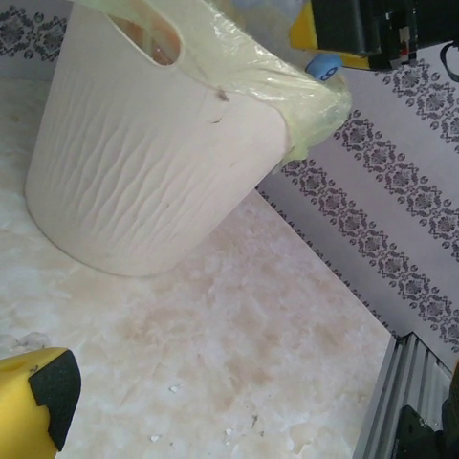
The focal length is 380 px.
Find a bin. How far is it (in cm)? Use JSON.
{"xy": [144, 154], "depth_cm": 31.6}
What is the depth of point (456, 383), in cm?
9.3
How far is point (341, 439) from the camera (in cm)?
47.5
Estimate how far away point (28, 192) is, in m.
0.408
